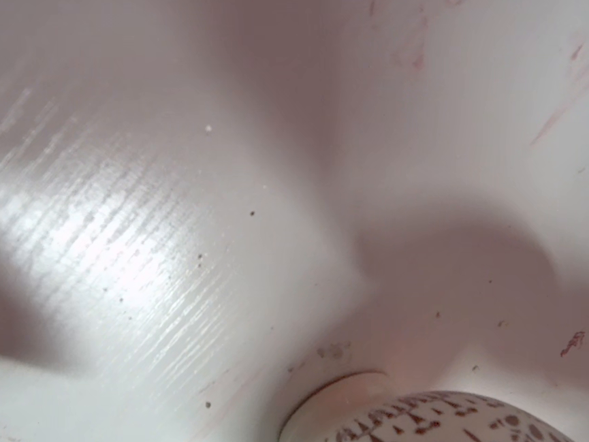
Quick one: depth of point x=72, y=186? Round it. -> 0.08 metres
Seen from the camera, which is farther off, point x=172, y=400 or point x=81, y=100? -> point x=172, y=400
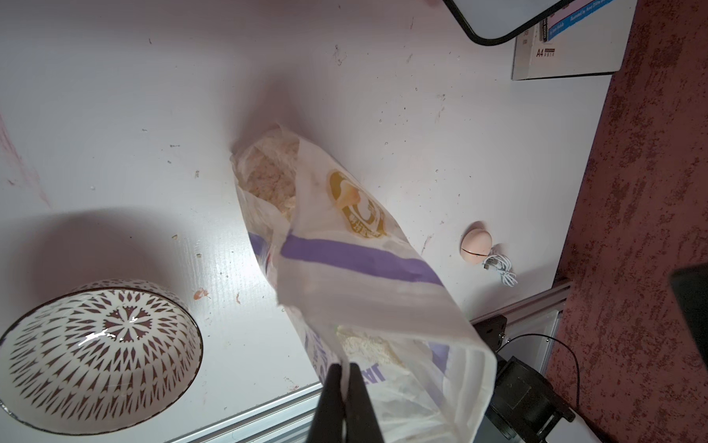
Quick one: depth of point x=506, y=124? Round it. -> 0.37 metres
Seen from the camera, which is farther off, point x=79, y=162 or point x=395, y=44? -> point x=395, y=44
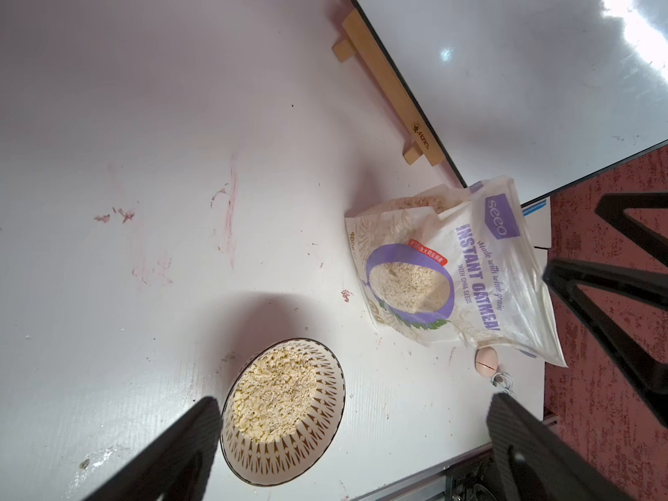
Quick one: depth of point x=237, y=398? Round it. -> 0.26 metres
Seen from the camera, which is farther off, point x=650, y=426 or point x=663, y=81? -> point x=650, y=426
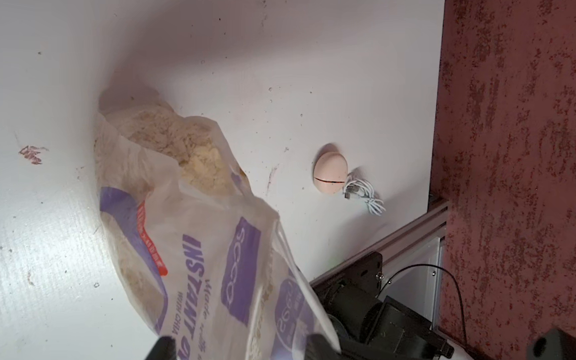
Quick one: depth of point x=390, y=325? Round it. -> 0.41 metres
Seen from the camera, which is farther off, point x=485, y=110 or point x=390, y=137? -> point x=485, y=110
